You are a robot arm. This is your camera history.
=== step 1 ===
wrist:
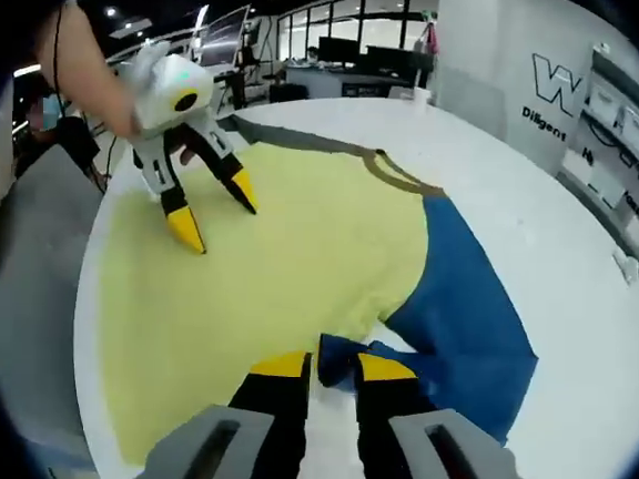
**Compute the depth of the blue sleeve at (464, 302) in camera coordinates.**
17 cm

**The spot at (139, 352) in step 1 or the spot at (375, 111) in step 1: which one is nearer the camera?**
the spot at (139, 352) in step 1

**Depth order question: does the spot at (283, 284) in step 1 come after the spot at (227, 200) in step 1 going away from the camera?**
no

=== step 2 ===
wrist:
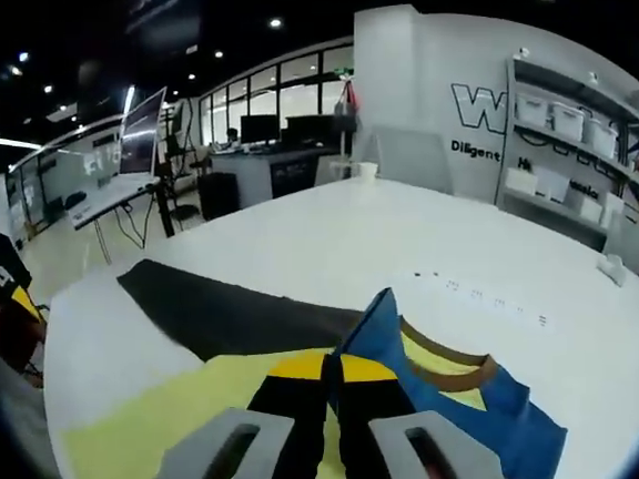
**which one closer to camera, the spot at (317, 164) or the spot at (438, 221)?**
the spot at (438, 221)

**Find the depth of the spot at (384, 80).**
197 cm

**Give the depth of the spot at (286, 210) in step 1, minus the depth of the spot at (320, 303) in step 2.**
-4 cm

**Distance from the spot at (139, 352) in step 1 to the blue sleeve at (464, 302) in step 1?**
28 cm

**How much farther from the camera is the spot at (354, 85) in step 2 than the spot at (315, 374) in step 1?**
205 cm

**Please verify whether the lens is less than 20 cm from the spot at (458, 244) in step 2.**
no

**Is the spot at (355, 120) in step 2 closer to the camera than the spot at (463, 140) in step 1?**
no

